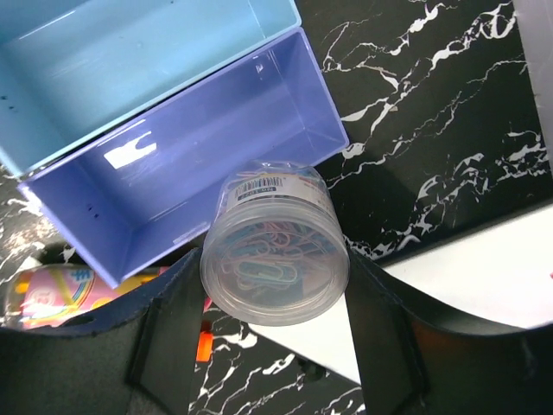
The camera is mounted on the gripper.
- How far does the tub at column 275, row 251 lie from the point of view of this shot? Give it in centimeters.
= 13.5
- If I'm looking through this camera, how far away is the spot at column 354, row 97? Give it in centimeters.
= 27.7
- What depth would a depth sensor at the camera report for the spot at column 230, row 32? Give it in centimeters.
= 23.6
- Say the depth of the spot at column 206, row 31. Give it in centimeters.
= 23.2
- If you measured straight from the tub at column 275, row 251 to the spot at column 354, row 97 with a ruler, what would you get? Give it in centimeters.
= 19.0
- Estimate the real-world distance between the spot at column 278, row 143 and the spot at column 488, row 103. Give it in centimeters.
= 20.5
